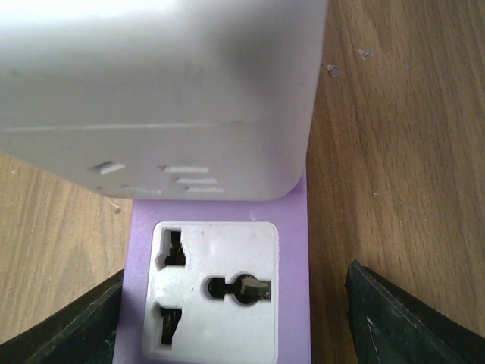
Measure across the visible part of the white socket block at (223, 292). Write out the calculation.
Real span ~ 3.3 cm
Opposite edges: (148, 292), (278, 293)
Span in pixels = sqrt((278 - 148)**2 + (293 - 292)**2) = 130 px
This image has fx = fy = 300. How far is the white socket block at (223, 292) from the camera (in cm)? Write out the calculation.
Depth = focal length * real span / span in pixels = 300 * 3.3 / 130 = 7.6 cm
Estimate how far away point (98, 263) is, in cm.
11.2
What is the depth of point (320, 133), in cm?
11.6
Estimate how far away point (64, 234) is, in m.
0.116
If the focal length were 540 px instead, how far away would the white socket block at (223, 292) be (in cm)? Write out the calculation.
Depth = focal length * real span / span in pixels = 540 * 3.3 / 130 = 13.7 cm
